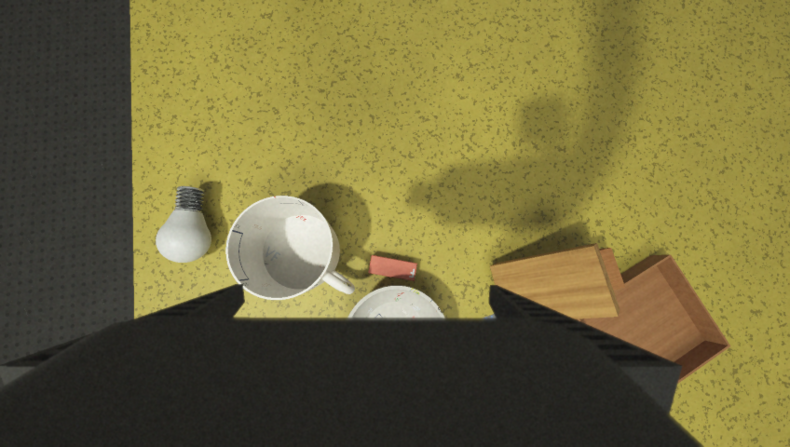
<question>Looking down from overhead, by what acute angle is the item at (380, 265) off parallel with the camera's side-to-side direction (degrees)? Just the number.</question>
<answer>10</answer>
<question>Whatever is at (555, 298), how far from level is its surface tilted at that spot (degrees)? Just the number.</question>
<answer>45</answer>
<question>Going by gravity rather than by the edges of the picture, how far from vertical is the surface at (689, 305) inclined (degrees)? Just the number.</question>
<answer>1</answer>
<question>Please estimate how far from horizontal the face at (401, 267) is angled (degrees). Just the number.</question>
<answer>0</answer>
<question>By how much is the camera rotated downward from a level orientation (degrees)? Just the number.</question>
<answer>81</answer>
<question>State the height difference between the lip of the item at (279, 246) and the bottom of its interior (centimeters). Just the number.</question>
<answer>7.5</answer>
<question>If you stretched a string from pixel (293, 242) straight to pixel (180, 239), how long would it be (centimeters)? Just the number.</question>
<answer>10.7</answer>
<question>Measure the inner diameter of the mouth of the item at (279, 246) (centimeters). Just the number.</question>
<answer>9.0</answer>
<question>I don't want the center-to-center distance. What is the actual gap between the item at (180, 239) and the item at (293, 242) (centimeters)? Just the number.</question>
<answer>4.8</answer>
